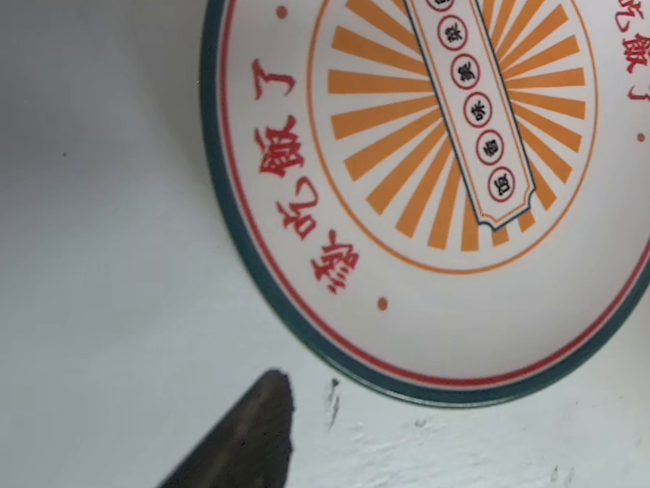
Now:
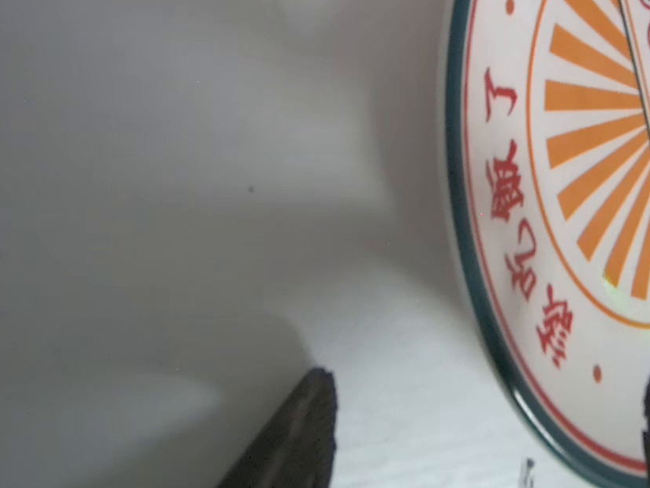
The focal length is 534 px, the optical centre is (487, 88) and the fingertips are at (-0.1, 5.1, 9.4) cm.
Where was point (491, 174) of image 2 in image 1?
[262, 139]
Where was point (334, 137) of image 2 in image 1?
[119, 111]
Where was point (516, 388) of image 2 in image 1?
[282, 308]
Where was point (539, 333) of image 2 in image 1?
[315, 266]
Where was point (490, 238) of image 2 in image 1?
[256, 187]
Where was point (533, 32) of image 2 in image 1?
[312, 32]
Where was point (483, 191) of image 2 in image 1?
[248, 151]
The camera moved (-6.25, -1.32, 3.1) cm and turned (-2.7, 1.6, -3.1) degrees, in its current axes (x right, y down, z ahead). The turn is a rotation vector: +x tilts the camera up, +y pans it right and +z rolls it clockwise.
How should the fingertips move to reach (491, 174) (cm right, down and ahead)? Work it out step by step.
Same point in image 1: (262, 139)
Lens distortion: small
Without the rotation = (262, 139) rotated by (2.7, -1.6, 3.1) degrees = (243, 101)
Parallax in x = 243 - 491 = -248 px
Pixels from centre = 243 - 487 = -244 px
Depth = (focal length * move right - pixels from centre * move ahead) / parallax = (534 * (-6.25) - (-244) * 3.1) / (-248) = (-3337.5 - (-756.4)) / (-248) = -2581.1 / (-248) = 10.4 cm
Right of the camera ≈ 0.1 cm
Down from the camera ≈ 1.5 cm
Offset = (right, down, depth) - fingertips = (0.1, 1.5, 10.4) - (-0.1, 5.1, 9.4) = (0.2, -3.6, 1.0) cm
Between the fingers? no
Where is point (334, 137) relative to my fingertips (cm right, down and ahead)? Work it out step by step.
Same point in image 1: (119, 111)
Lens distortion: small
Without the rotation = (119, 111) rotated by (2.7, -1.6, 3.1) degrees = (97, 65)
Parallax in x = 97 - 334 = -237 px
Pixels from centre = 97 - 487 = -390 px
Depth = (focal length * move right - pixels from centre * move ahead) / parallax = (534 * (-6.25) - (-390) * 3.1) / (-237) = (-3337.5 - (-1209)) / (-237) = -2128.5 / (-237) = 9.0 cm
Right of the camera = (x - centre x) * depth / focal length = (334 - 487) * 9.0 / 534 = -2.6 cm
Down from the camera = (y - centre y) * depth / focal length = (137 - 88) * 9.0 / 534 = 0.8 cm
Offset = (right, down, depth) - fingertips = (-2.6, 0.8, 9.0) - (-0.1, 5.1, 9.4) = (-2.5, -4.3, -0.4) cm
Between the fingers? no
